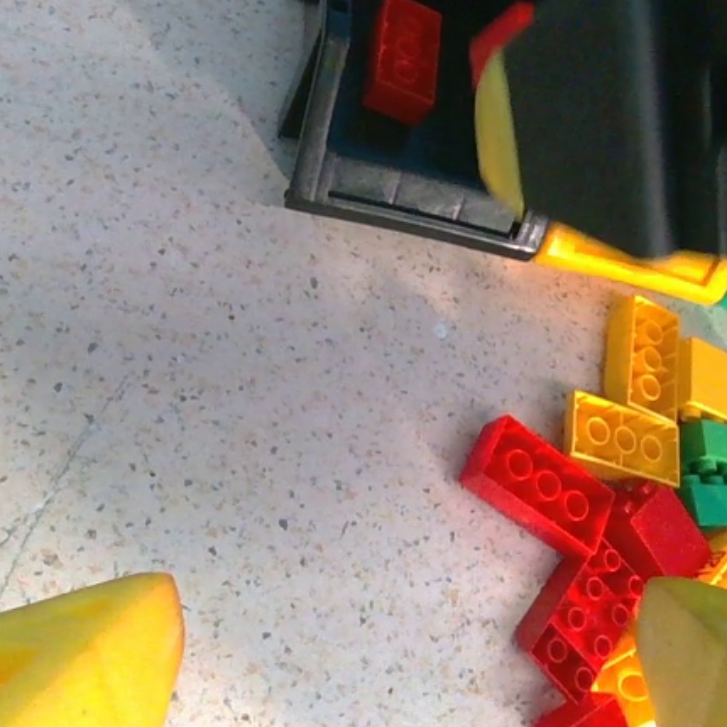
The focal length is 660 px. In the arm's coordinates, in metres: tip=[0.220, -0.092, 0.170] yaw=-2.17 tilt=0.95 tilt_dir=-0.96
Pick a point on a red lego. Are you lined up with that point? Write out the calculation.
Red lego: at (518, 470)
Spot straight below the gripper: (205, 625)
Gap right in the image ≈ 0.122 m
Gap up in the image ≈ 0.065 m
Image right, in the arm's axes = (cos(yaw), sin(yaw)) = (cos(-2.17), sin(-2.17)) = (-0.564, -0.826)
Image up, in the arm's axes = (-sin(yaw), cos(yaw)) = (0.826, -0.564)
Move = gap right × image right + gap up × image up = 0.122 × (-0.564, -0.826) + 0.065 × (0.826, -0.564) = (-0.015, -0.137) m
Goal = tip + move = (0.220, -0.092) + (-0.015, -0.137) = (0.205, -0.229) m
Length of the move = √((-0.015)² + (-0.137)²) = 0.138 m
Lined up (within 0.02 m)? 0.138 ≥ 0.02, so no
